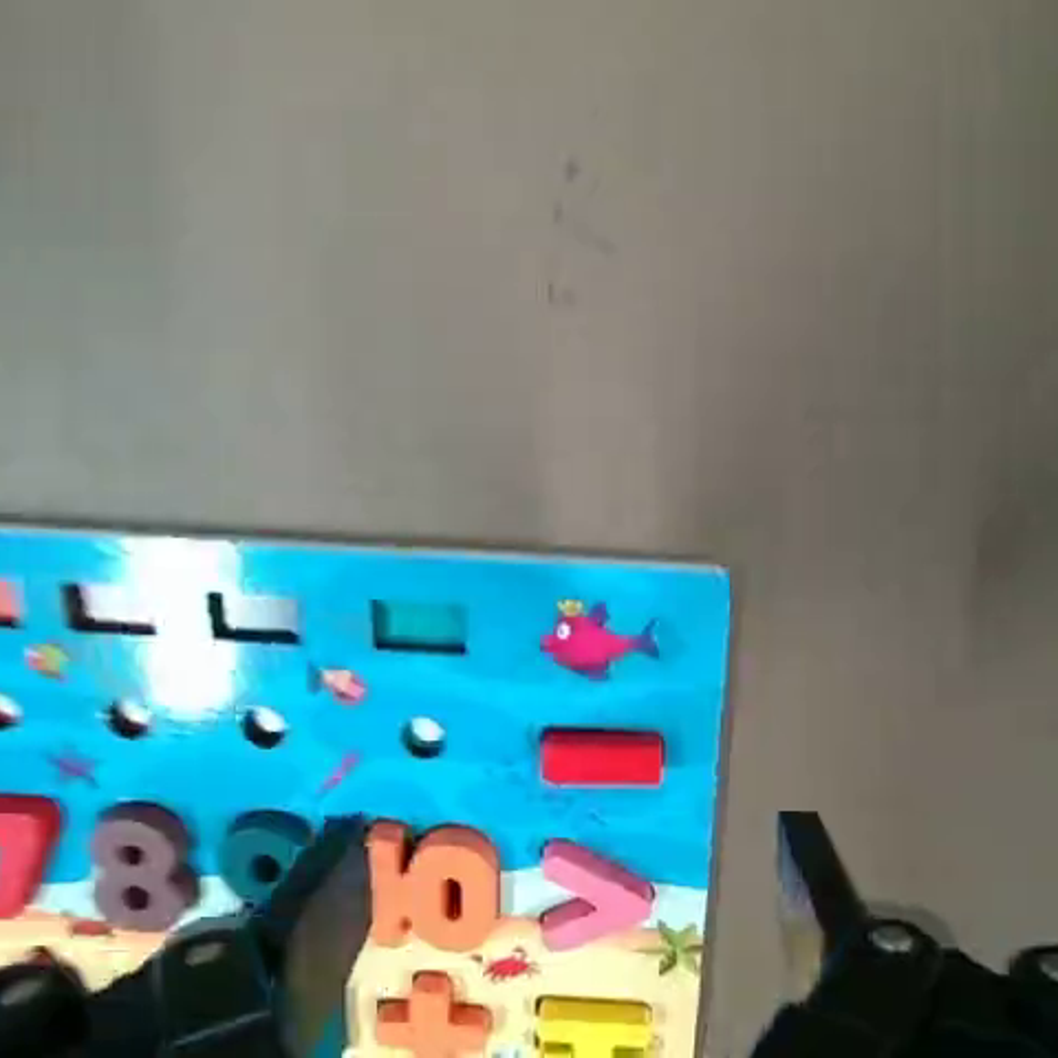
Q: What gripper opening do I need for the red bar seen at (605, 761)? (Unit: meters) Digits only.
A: 0.015
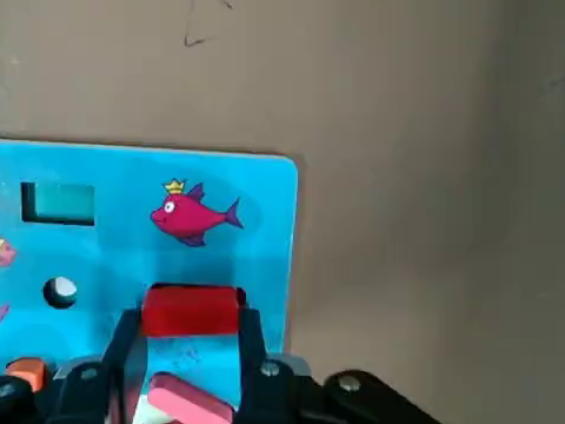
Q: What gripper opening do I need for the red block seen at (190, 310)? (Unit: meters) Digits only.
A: 0.017
